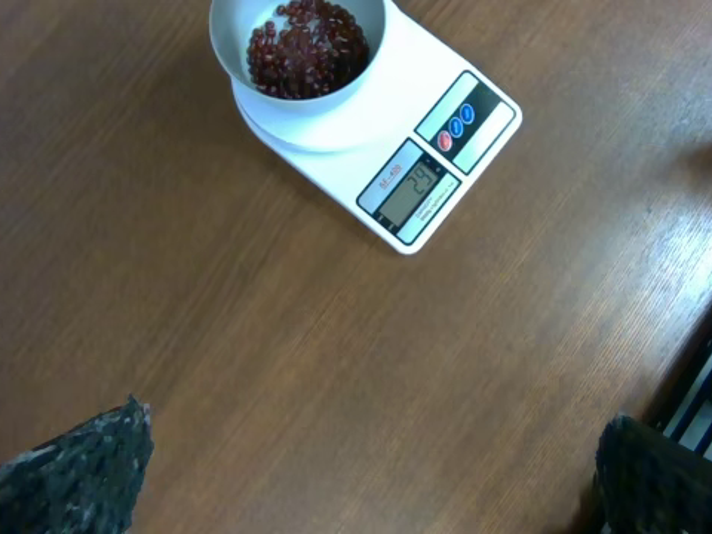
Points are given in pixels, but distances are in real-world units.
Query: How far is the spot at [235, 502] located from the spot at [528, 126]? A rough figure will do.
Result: ~381 mm.
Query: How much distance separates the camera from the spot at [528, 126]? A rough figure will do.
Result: ~396 mm.
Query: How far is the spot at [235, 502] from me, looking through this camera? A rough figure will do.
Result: ~372 mm.
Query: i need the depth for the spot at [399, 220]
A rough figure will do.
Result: ~374 mm.
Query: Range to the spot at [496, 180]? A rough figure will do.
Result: ~391 mm.
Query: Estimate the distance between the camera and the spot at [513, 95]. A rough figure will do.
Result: ~400 mm.
